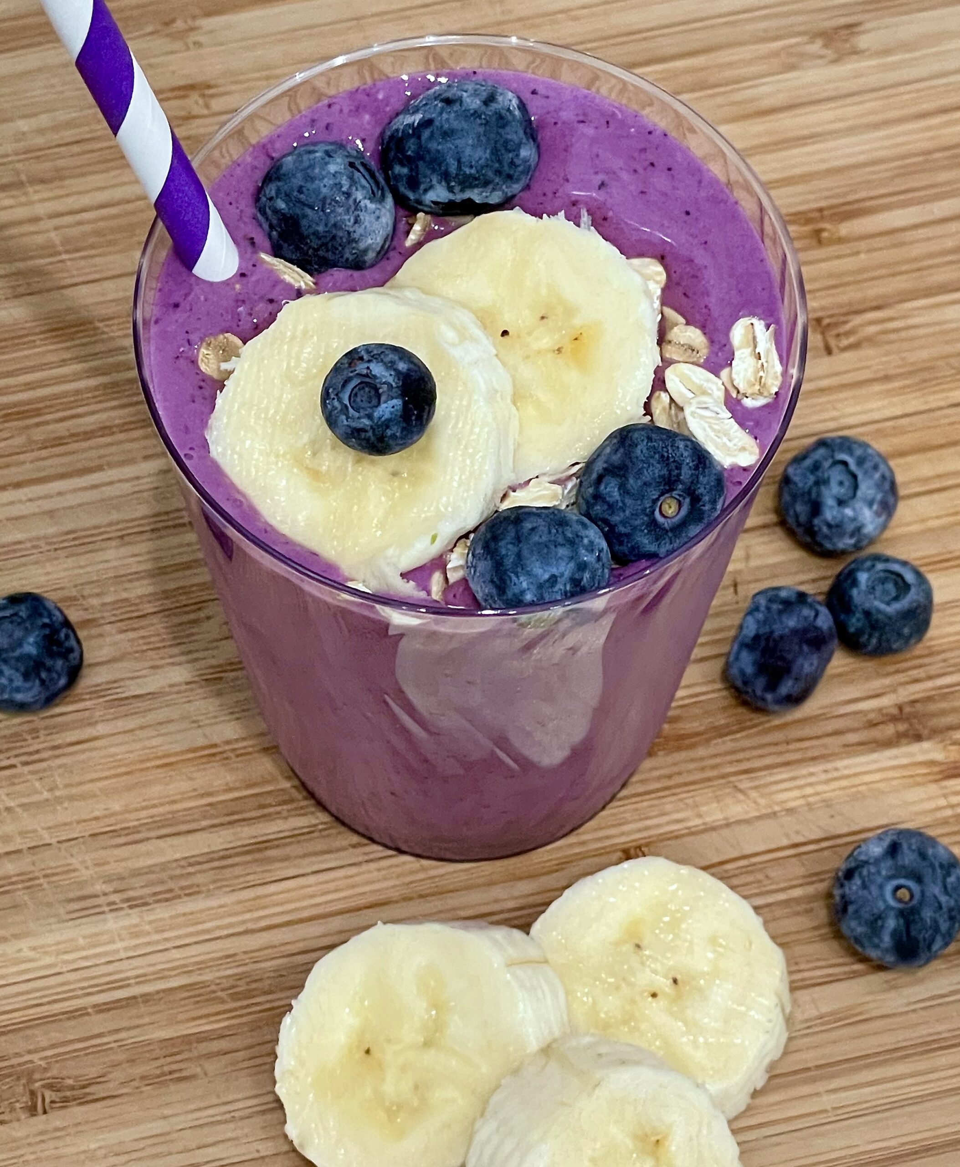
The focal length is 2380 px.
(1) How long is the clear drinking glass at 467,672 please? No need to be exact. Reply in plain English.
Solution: Maybe 102mm.
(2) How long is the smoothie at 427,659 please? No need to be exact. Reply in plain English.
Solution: Maybe 98mm.
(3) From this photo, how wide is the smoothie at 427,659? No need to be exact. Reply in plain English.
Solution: 69mm, roughly.
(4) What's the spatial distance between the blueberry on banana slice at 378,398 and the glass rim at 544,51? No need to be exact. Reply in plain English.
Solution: Just about 66mm.
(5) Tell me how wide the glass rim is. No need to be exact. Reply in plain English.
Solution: About 81mm.
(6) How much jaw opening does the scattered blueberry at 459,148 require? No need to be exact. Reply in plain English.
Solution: About 19mm, judging by the image.
